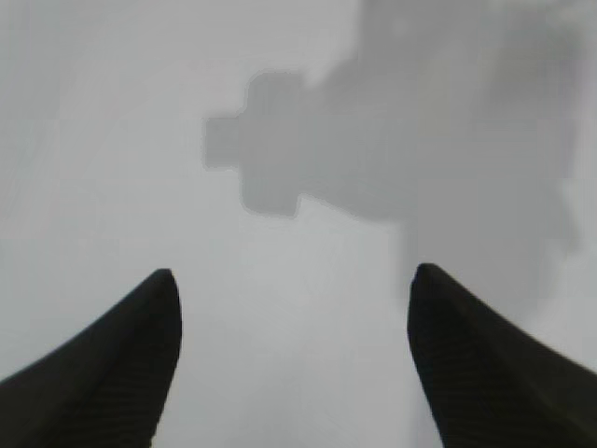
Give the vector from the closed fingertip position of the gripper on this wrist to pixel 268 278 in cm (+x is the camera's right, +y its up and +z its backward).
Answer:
(-1.7, -1.4, -13.0)

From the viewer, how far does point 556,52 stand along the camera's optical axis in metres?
0.226

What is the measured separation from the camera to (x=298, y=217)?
246 millimetres

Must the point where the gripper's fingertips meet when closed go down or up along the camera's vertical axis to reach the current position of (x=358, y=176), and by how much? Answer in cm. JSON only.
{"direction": "up", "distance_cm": 4.1}

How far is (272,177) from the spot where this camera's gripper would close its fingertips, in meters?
0.132

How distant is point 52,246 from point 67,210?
0.079ft

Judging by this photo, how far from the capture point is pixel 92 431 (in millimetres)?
74

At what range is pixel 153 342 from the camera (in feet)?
0.334

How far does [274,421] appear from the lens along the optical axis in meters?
0.261

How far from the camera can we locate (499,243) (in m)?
0.237

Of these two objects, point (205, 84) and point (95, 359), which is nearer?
point (95, 359)

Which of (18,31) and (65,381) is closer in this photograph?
(65,381)

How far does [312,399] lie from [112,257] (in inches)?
5.46

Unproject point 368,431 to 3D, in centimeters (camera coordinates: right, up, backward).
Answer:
(3.7, -12.3, -25.2)

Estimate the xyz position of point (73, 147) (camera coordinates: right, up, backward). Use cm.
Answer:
(-12.7, 3.3, -25.8)

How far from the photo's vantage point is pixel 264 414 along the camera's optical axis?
26.1 centimetres

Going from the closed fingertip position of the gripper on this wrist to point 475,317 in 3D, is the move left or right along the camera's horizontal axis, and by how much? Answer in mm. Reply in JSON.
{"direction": "right", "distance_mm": 36}

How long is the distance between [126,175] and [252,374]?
0.132m

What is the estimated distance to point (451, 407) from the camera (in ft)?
0.312

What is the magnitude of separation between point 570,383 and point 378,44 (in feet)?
0.646

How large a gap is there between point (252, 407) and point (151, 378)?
0.178 meters

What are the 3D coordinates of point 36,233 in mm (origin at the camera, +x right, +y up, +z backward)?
(-153, -15, -267)

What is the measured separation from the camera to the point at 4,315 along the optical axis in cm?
27.8

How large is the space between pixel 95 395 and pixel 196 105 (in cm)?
19.4

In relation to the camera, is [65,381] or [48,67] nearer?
[65,381]
